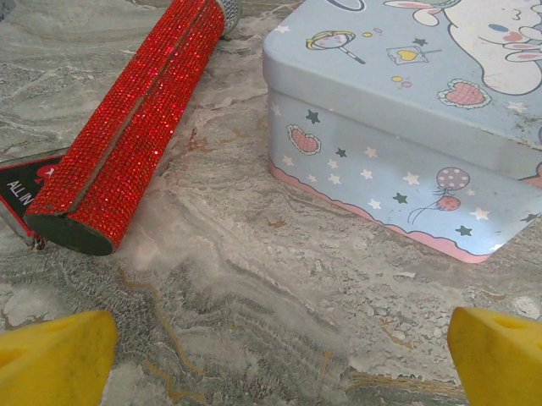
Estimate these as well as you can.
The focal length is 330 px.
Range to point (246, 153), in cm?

20.0 cm

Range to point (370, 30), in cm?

13.9 cm

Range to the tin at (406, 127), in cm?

12.0 cm

